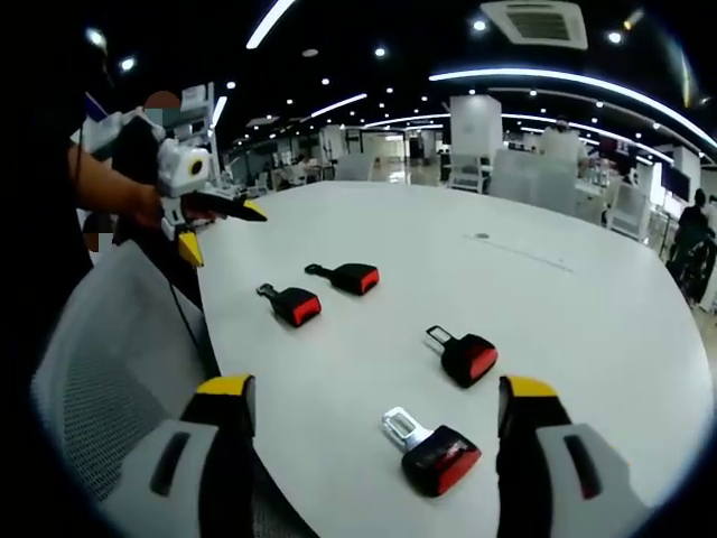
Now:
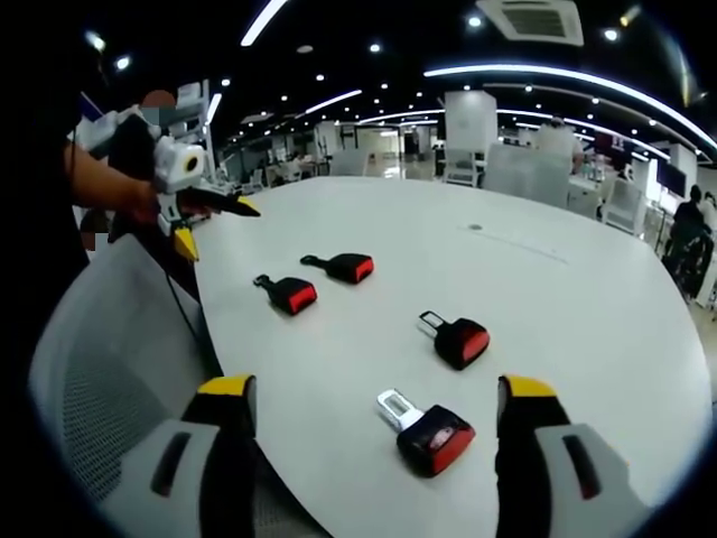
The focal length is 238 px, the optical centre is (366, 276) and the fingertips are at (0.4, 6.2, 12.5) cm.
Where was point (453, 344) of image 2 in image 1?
[460, 361]
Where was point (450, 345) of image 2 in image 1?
[458, 362]
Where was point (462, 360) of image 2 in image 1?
[469, 377]
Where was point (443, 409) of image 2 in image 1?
[449, 430]
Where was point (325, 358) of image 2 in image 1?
[329, 373]
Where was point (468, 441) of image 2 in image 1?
[474, 461]
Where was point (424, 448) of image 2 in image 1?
[429, 469]
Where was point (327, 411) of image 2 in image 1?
[331, 428]
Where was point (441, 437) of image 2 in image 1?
[447, 458]
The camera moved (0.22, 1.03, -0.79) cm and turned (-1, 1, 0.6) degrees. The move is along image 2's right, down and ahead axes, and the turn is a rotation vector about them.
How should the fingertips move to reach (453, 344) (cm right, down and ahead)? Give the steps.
Same point in image 1: (460, 361)
Lens distortion: too large to triangulate
Estimated depth ≈ 21.5 cm
Right of the camera ≈ 8.5 cm
Down from the camera ≈ 6.6 cm
Offset = (right, down, depth) - fingertips = (8.5, 6.6, 21.5) - (0.4, 6.2, 12.5) = (8.1, 0.4, 9.0) cm
Between the fingers? no
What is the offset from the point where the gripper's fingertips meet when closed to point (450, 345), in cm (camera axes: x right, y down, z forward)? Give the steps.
Same point in image 1: (458, 362)
Lens distortion: too large to triangulate
Estimated depth ≈ 21.6 cm
Right of the camera ≈ 8.3 cm
Down from the camera ≈ 6.8 cm
Offset = (right, down, depth) - fingertips = (8.3, 6.8, 21.6) - (0.4, 6.2, 12.5) = (7.9, 0.6, 9.1) cm
Between the fingers? no
